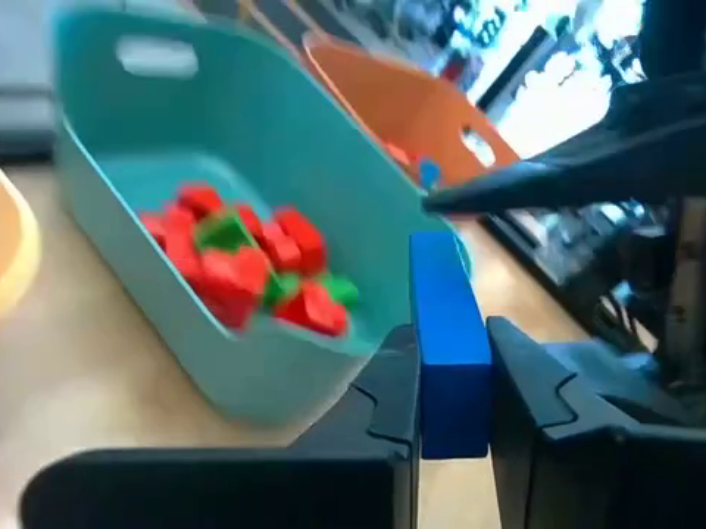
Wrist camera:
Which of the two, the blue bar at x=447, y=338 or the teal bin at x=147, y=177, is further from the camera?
the teal bin
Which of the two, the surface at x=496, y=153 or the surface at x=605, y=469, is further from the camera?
the surface at x=496, y=153
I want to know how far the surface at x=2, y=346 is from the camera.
roughly 10.2 in
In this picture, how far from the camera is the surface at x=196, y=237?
roughly 12.8 in
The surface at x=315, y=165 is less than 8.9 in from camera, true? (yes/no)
no
